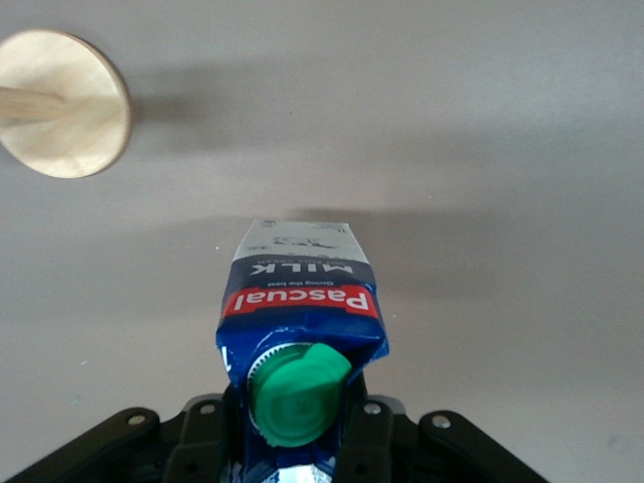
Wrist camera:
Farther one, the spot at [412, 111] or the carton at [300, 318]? The spot at [412, 111].
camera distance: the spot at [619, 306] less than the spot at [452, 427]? No.
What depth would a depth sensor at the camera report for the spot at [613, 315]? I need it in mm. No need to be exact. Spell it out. Four hundred ten millimetres.
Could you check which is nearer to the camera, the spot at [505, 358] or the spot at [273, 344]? The spot at [273, 344].
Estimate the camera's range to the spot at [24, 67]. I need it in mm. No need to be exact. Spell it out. Three hundred thirty-three millimetres.
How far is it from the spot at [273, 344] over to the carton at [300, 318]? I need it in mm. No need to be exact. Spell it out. Twelve millimetres.
